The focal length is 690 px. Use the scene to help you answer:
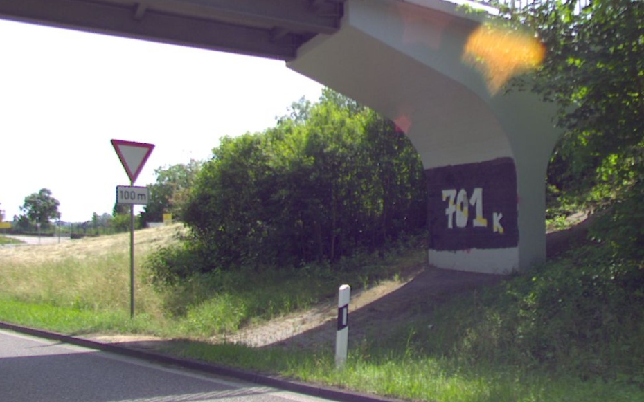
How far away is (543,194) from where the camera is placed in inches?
450

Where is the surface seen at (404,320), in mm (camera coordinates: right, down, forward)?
(1283, 1788, 10508)

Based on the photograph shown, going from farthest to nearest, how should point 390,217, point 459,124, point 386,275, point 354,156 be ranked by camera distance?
point 390,217 > point 354,156 > point 386,275 > point 459,124

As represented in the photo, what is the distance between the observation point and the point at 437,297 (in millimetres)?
11174

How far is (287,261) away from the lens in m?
15.6

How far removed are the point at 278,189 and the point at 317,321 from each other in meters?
5.30

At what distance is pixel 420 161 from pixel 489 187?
3.99 meters

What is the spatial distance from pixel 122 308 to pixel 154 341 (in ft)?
16.4

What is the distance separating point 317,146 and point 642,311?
27.9 feet

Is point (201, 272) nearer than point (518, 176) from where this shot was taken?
No

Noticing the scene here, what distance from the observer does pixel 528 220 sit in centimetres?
1130

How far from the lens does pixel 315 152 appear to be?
14992mm

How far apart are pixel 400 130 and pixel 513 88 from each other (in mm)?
2865

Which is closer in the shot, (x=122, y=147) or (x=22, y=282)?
(x=122, y=147)

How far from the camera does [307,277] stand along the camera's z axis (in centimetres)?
1406

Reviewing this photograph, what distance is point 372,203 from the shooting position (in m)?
16.9

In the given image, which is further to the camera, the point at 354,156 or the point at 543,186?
the point at 354,156

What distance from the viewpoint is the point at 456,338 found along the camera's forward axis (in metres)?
8.94

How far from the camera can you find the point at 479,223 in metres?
12.2

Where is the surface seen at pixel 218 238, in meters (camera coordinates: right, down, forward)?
(-2.44, 0.87, 16.63)

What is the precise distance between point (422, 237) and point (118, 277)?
7.31 m

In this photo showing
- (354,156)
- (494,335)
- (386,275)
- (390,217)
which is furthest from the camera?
(390,217)

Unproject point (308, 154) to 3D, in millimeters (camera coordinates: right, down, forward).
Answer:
(-276, -983, 15241)
